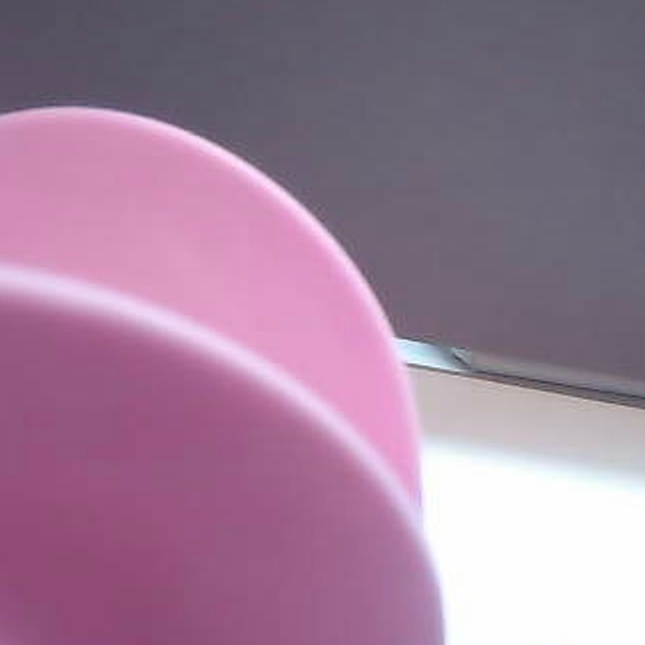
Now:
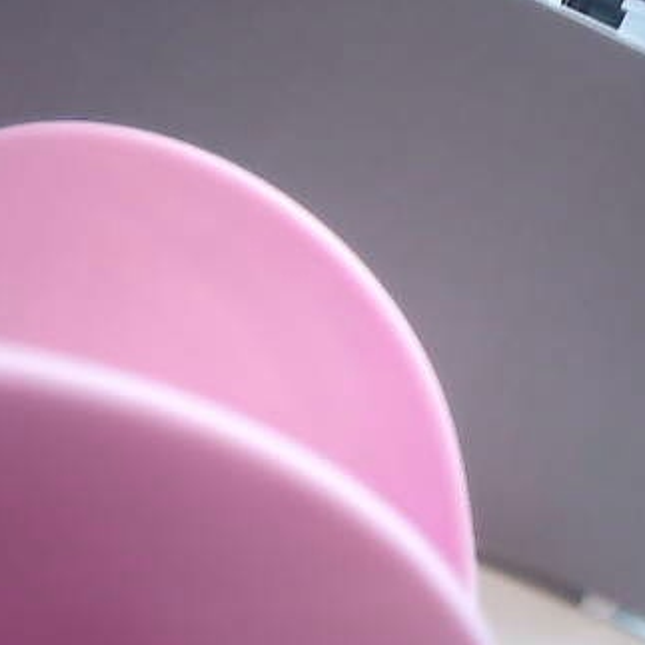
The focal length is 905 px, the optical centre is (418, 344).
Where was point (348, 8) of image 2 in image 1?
out of view
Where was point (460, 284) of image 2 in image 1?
[566, 84]
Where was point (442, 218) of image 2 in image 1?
[530, 14]
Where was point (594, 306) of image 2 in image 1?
out of view
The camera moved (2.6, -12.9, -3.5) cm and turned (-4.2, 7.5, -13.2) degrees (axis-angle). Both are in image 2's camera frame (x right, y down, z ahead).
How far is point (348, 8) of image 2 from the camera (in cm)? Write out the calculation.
Same point in image 1: out of view, so can't triangulate
Depth: about 46.9 cm
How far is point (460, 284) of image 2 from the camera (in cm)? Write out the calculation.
Same point in image 1: (566, 84)
Lens distortion: small
Without the rotation = (566, 84) rotated by (4.2, -7.5, 13.2) degrees = (512, 44)
Parallax in y = 44 - 284 = -240 px
Pixels from centre = 44 - 344 = -300 px
Depth = (focal length * move down - pixels from centre * move ahead) / parallax = (905 * (-12.9) - (-300) * (-3.5)) / (-240) = (-11674.5 - 1050) / (-240) = -12724.5 / (-240) = 53.0 cm
